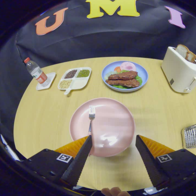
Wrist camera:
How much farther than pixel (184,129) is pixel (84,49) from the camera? Around 15.1 in deeper.
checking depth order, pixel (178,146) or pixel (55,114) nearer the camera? Pixel (178,146).
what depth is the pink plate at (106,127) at The depth is 10.2 in.
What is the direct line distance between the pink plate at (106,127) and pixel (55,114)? Approximately 8.6 in.
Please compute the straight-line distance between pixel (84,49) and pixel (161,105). Close to 24.8 in.
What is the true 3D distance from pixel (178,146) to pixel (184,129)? About 3.0 in.
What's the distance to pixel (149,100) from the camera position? About 11.6 in from the camera.
